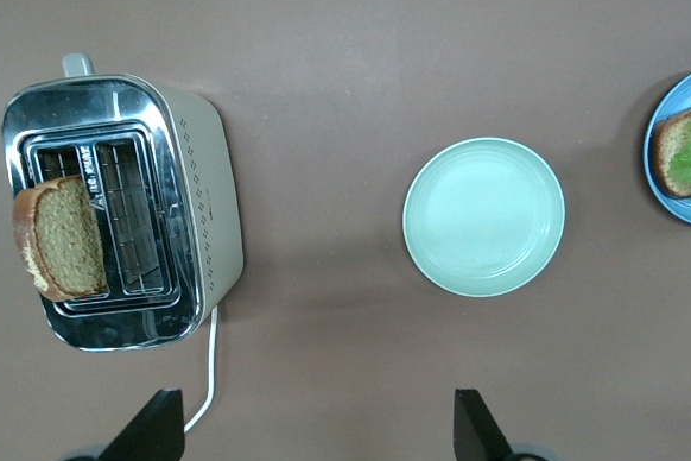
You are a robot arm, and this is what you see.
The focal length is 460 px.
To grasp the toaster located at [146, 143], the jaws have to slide left.
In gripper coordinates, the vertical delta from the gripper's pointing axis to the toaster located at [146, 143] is 4in up.
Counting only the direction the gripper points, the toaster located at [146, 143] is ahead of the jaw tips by 9in.
